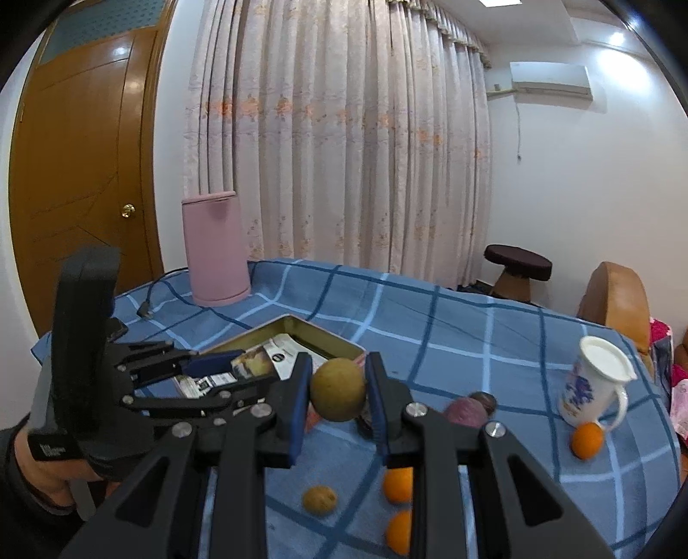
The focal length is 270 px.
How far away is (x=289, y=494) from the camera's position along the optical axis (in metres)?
0.180

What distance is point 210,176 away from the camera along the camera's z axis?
928 mm

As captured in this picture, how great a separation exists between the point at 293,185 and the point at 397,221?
0.698m

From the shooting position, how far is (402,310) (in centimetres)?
45.0

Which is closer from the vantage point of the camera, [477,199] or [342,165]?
[342,165]

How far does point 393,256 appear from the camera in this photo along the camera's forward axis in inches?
65.18

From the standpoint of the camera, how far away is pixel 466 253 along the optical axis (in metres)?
2.201

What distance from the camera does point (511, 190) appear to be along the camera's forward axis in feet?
6.348

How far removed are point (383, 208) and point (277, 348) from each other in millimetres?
1268

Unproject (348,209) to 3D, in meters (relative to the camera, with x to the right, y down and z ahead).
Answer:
(0.070, -0.469, 1.403)

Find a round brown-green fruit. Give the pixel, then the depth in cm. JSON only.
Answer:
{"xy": [339, 389], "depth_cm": 9.6}

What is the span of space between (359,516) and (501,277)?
7.102 ft

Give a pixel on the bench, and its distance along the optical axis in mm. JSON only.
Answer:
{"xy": [519, 262], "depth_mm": 1608}

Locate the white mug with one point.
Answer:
(595, 387)

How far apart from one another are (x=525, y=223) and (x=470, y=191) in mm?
651

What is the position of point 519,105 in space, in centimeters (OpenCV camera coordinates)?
(172.4, -177.7, 151.3)

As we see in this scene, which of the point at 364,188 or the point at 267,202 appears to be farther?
the point at 364,188

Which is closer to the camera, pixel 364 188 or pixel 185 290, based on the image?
pixel 185 290

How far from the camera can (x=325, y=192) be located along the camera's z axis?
1.296 meters

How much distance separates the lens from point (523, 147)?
5.492 ft
